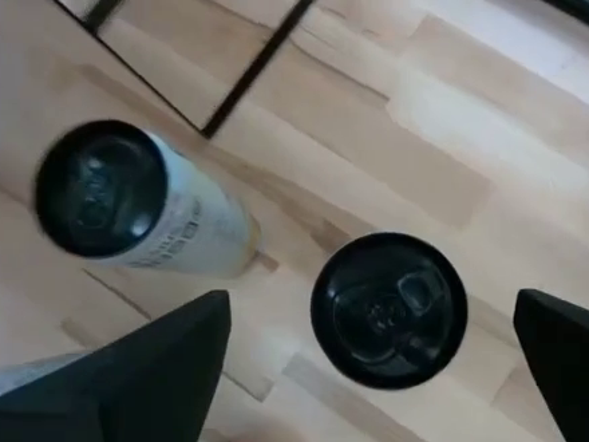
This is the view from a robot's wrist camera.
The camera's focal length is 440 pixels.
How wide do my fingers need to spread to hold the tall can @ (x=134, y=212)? About 1.9 inches.
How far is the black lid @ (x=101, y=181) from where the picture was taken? The depth is 6.5 inches.
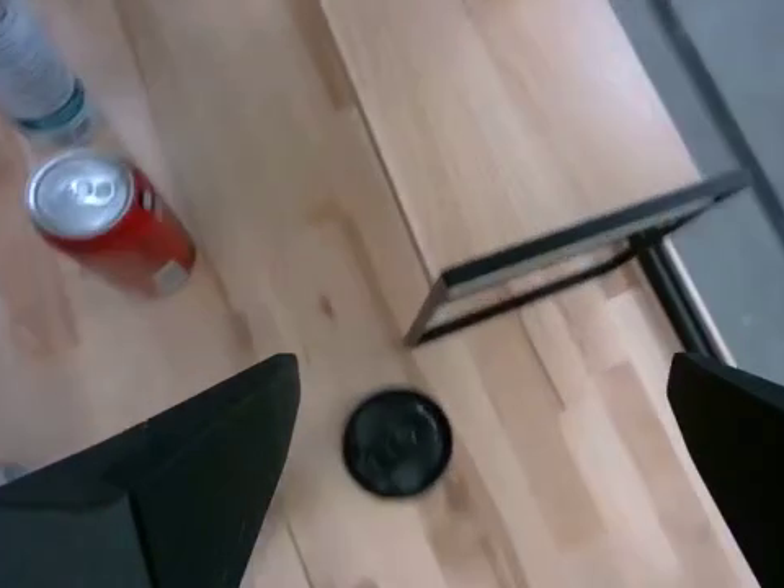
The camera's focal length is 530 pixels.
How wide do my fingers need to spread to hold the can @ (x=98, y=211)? About 2.5 inches.
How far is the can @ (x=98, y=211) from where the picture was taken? The depth is 11.5 inches.
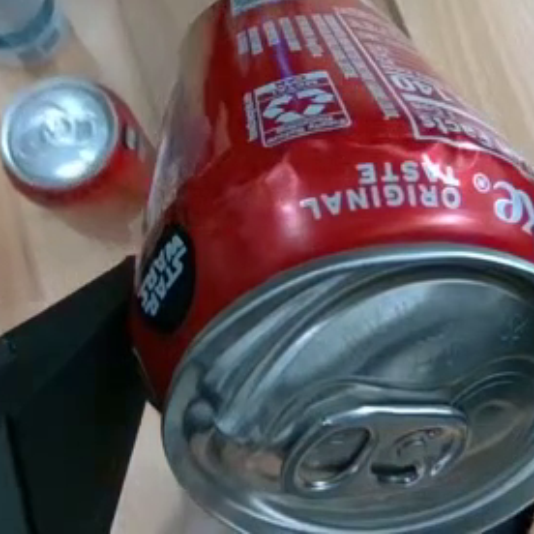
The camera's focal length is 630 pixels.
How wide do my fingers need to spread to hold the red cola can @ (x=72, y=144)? About 2.5 inches.
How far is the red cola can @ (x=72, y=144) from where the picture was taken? The depth is 11.2 inches.
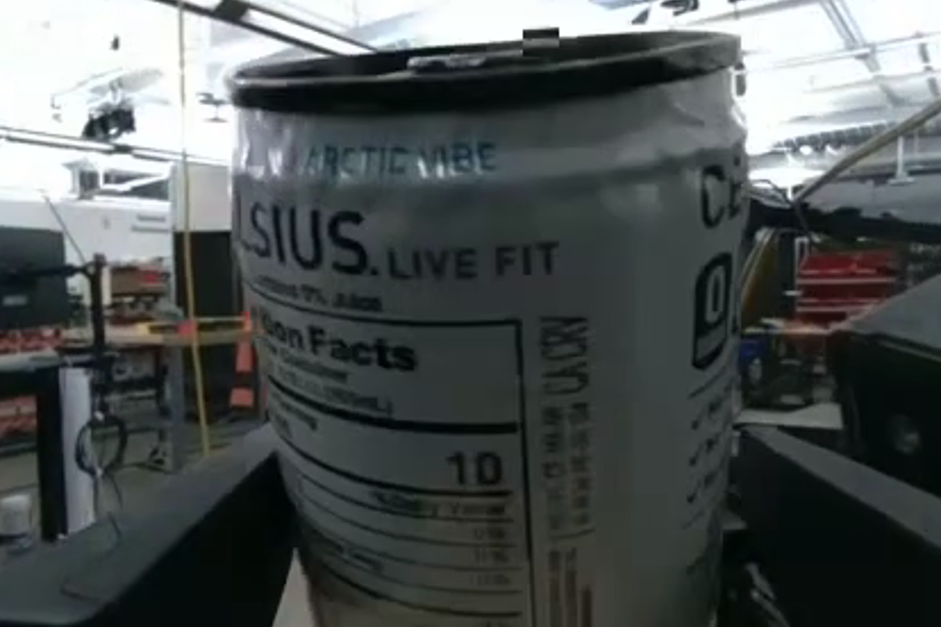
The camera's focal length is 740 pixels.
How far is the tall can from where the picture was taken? The depth is 2.5 inches.
